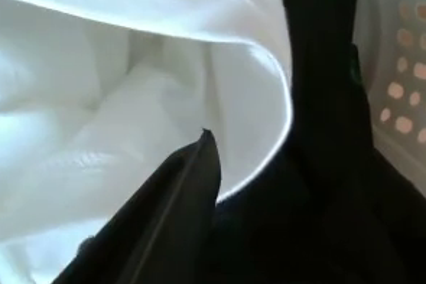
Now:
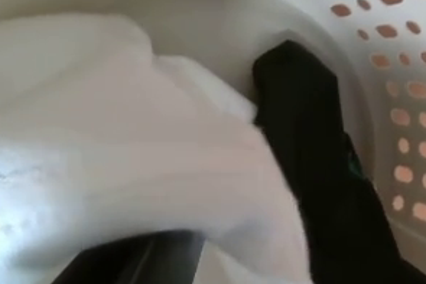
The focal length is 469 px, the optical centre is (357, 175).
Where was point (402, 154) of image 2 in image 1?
[398, 72]
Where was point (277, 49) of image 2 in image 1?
out of view
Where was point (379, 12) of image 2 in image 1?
out of view
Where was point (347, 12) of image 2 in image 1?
out of view
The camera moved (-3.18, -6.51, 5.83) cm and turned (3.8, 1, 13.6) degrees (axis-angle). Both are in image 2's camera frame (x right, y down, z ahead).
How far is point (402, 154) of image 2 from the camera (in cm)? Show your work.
In image 1: (398, 72)
Lens distortion: small
Corrected for the turn = (398, 72) rotated by (-3.8, -1, -13.6) degrees = (368, 98)
Disparity in y = 98 − 154 = -56 px
Pixels from centre = 98 − 175 = -77 px
Depth = (focal length × move down − pixels from centre × move ahead) / disparity = (469 × (-6.51) − (-77) × 5.83) / (-56) = (-3053.19 − (-448.91)) / (-56) = -2604.28 / (-56) = 46.5 cm
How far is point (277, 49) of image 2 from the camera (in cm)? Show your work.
In image 1: out of view, so can't triangulate
Depth ≈ 40.4 cm
